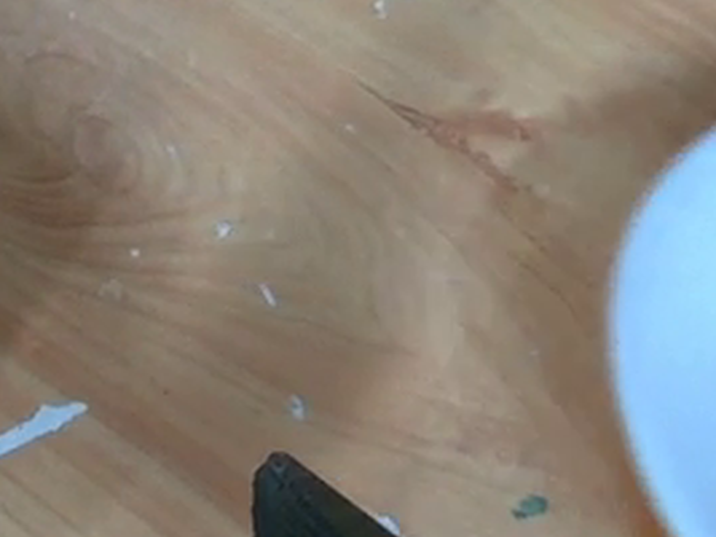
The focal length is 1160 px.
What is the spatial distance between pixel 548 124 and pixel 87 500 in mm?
105

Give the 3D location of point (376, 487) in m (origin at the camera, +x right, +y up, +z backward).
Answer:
(0.003, -0.040, -0.215)

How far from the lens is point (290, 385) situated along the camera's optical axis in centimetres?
21.2

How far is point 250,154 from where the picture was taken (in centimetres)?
20.7

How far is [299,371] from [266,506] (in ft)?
0.240

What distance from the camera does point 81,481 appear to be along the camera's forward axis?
212 mm

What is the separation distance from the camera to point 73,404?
0.689 feet

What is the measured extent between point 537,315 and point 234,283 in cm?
5.2

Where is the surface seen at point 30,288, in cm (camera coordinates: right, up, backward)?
(-6.0, -0.4, -20.7)

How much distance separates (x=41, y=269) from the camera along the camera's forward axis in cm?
20.7

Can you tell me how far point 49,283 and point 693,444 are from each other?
4.25 inches

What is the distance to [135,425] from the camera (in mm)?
211

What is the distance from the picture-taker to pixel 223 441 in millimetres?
212

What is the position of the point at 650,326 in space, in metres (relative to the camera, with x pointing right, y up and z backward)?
(0.038, -0.008, -0.173)

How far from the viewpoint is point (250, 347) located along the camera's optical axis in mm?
211

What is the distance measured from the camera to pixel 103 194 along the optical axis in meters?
0.206
